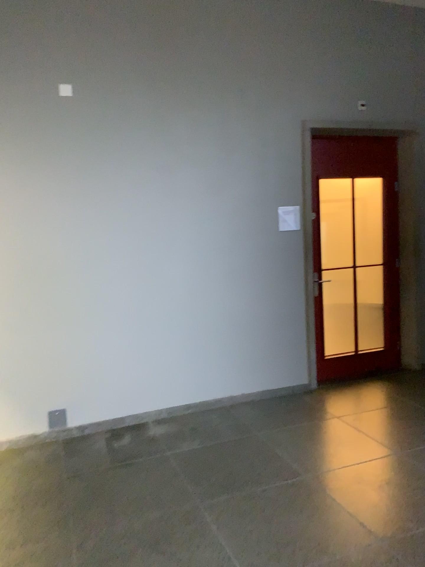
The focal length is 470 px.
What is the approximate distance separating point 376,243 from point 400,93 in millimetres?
1466

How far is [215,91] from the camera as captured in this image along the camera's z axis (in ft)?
12.8

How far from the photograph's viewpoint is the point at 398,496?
259 cm

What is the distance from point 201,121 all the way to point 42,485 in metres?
2.92

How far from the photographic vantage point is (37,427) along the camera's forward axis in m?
3.58

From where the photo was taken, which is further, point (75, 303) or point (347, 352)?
point (347, 352)

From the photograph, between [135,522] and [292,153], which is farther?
[292,153]

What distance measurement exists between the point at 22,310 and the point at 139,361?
996mm

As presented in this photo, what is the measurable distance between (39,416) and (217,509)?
172 centimetres

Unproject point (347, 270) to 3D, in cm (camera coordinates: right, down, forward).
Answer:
(136, -7, 469)

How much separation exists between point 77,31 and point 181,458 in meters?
3.17

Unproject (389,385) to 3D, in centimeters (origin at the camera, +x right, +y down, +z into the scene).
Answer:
(166, 101, 436)

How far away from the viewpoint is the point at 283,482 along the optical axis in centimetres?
278

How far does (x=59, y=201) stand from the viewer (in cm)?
353

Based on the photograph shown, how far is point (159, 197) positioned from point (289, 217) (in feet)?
3.98

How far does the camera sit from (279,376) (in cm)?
431

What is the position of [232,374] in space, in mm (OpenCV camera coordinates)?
(185, 859, 4145)

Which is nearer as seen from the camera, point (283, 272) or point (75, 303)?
point (75, 303)

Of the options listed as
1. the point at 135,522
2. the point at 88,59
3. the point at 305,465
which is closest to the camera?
the point at 135,522

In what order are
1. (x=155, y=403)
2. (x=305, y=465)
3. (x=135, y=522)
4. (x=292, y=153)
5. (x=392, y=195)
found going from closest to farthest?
(x=135, y=522) < (x=305, y=465) < (x=155, y=403) < (x=292, y=153) < (x=392, y=195)

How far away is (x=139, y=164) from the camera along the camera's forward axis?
12.2 ft

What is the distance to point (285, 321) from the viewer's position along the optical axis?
4297mm

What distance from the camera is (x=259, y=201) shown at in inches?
162
